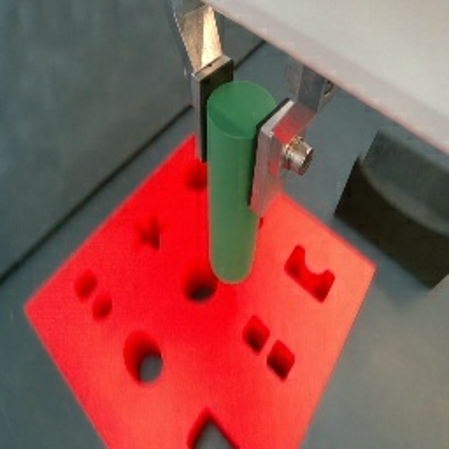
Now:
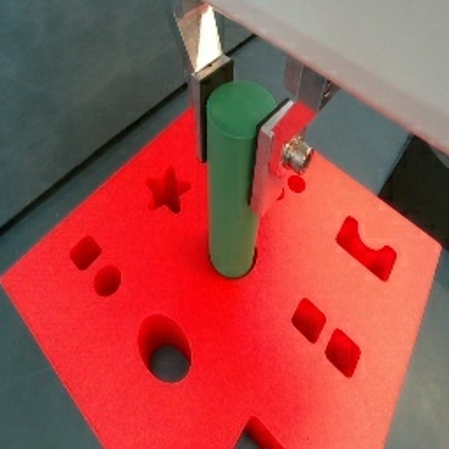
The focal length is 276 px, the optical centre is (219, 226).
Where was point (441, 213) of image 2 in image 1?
[387, 234]
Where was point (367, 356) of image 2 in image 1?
[299, 364]
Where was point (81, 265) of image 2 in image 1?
[82, 294]
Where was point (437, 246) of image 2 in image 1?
[371, 269]
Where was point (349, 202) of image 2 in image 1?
[300, 233]
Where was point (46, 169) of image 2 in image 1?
[56, 208]
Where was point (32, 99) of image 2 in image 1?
[43, 152]
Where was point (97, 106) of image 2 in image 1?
[96, 150]
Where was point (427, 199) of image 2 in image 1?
[375, 222]
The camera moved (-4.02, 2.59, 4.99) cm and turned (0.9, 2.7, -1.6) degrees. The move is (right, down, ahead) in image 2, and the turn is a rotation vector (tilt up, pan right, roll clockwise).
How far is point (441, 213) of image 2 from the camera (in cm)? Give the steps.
Match in image 1: (387, 234)
Lens distortion: small
Corrected for the turn = (387, 234) rotated by (-0.9, -2.7, 1.6) degrees = (369, 242)
Disparity in x = 369 - 441 = -72 px
Pixels from centre = 369 - 219 = 150 px
Depth = (focal length * move right - pixels from centre * move ahead) / disparity = (276 * (-4.02) - 150 * 4.99) / (-72) = (-1109.52 - 748.5) / (-72) = -1858.02 / (-72) = 25.8 cm
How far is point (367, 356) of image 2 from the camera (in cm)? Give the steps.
Match in image 1: (299, 364)
Lens distortion: small, but non-square pixels can throw off triangulation
Estimated depth ≈ 16.9 cm
